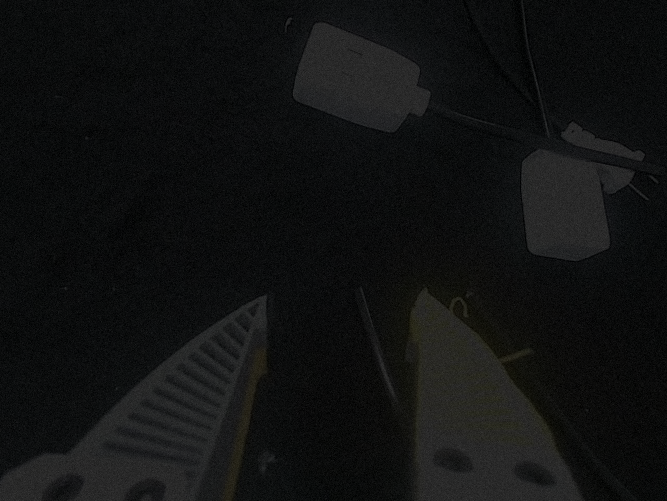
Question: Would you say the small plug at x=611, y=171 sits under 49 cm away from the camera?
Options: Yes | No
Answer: Yes

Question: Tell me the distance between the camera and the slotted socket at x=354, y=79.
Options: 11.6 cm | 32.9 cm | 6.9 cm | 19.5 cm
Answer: 19.5 cm

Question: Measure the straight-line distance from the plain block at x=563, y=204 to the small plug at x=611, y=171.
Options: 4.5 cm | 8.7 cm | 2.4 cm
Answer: 4.5 cm

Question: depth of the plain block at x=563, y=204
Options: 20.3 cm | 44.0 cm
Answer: 20.3 cm

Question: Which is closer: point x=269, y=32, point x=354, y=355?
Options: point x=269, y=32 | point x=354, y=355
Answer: point x=354, y=355

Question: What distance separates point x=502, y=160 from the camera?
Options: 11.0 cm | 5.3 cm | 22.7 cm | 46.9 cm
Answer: 22.7 cm

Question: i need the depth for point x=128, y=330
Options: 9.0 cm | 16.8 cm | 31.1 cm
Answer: 16.8 cm

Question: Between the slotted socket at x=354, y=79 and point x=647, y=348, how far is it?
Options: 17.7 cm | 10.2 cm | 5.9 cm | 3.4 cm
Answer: 17.7 cm

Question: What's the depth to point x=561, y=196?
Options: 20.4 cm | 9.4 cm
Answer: 20.4 cm

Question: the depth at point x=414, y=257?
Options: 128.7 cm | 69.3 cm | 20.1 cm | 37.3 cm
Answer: 20.1 cm

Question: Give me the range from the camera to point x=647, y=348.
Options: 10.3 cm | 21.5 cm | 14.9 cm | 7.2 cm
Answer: 21.5 cm

